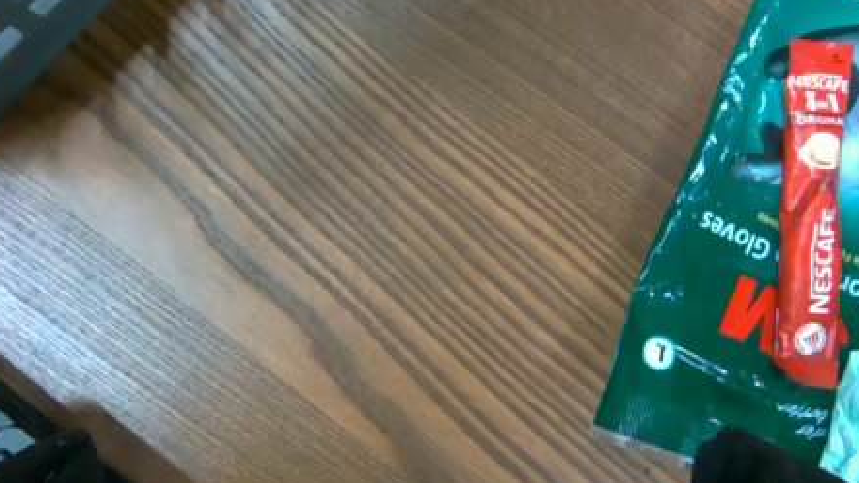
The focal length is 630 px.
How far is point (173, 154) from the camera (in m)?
0.300
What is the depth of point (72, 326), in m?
0.297
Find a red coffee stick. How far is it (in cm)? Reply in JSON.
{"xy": [819, 82], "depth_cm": 28.2}
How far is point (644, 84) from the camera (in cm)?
30.3
